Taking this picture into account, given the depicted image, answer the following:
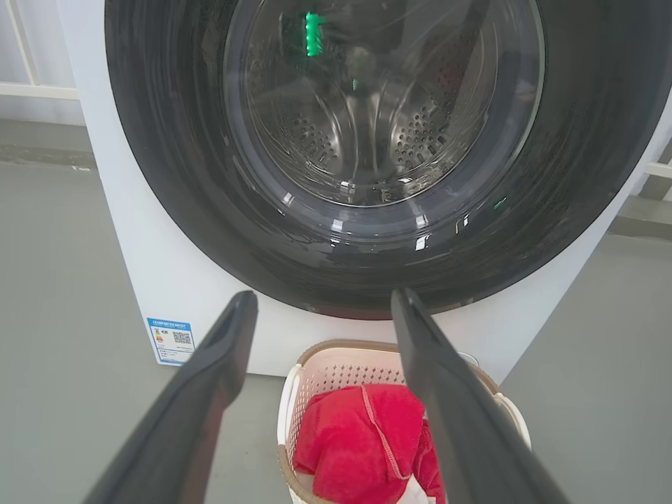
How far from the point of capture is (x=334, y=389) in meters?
0.552

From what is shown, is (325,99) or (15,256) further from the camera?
(15,256)

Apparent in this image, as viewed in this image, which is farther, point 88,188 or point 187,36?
point 88,188

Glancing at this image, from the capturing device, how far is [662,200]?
4.633 ft

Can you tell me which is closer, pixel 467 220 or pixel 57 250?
pixel 467 220

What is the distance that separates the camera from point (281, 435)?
1.297 ft

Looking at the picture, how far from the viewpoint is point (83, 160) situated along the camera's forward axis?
109.2 cm

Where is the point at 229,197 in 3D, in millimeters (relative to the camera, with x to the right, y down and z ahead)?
(-117, -61, 376)

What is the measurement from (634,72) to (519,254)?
0.193 meters

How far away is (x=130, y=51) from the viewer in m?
0.284

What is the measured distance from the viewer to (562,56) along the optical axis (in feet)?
0.945

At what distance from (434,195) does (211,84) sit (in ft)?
0.898

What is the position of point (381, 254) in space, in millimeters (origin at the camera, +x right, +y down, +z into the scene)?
(56, 4, 417)

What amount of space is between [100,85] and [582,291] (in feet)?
3.688

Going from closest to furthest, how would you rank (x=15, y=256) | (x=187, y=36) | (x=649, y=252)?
(x=187, y=36) < (x=15, y=256) < (x=649, y=252)

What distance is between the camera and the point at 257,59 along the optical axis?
0.337 m

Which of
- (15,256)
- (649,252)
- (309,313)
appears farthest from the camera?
(649,252)

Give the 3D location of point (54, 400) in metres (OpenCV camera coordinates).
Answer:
(-0.462, 0.246, 0.536)

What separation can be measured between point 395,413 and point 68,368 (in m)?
0.568

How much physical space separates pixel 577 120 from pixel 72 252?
1029 mm

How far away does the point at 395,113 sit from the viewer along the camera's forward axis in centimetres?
37.2

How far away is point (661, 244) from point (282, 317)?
1.429 m

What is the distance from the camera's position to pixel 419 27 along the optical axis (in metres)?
0.317
